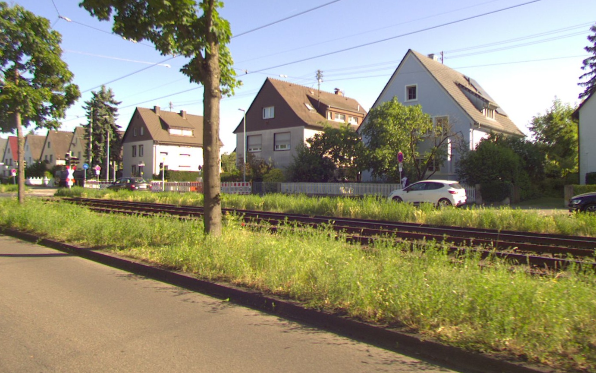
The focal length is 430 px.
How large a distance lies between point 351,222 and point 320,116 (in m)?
31.3

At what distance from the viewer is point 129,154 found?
210 feet

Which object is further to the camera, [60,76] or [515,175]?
[515,175]

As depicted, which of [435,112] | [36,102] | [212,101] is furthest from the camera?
[435,112]

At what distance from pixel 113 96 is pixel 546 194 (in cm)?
5709

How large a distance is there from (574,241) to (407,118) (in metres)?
20.0

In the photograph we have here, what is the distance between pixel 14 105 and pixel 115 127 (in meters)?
51.0

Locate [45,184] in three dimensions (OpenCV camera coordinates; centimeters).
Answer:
(-4028, -34, 7039)

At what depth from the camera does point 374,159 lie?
2789 centimetres

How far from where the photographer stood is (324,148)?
35121mm

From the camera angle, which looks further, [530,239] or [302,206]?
[302,206]

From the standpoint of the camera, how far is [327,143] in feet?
114

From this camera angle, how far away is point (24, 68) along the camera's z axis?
52.0 ft

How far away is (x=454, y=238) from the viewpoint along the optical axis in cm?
1017

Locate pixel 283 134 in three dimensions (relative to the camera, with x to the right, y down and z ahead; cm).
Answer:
(-140, -496, 4223)

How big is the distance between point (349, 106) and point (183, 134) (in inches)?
1023

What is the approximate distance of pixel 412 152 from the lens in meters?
27.3

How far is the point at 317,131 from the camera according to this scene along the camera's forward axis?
41.7m

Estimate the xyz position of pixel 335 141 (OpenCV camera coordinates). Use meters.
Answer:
(3.11, -3.59, 35.42)

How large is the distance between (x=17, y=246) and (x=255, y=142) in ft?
118

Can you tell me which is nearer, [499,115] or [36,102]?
[36,102]

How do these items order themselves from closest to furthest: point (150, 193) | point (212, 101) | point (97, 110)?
point (212, 101) < point (150, 193) < point (97, 110)

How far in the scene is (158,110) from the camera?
6375 centimetres
